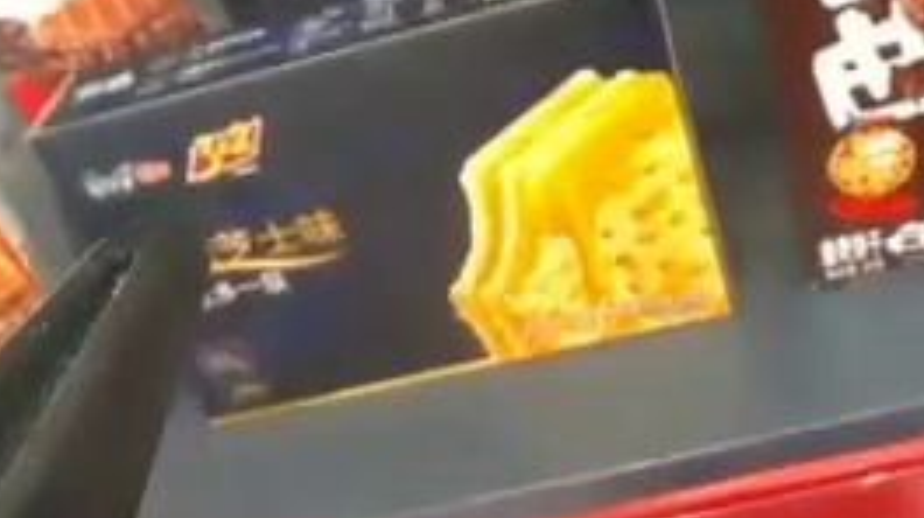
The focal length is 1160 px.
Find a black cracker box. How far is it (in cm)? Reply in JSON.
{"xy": [414, 152], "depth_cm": 28.4}
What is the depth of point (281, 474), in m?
0.32
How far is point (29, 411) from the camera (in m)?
0.09
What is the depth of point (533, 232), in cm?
29.9
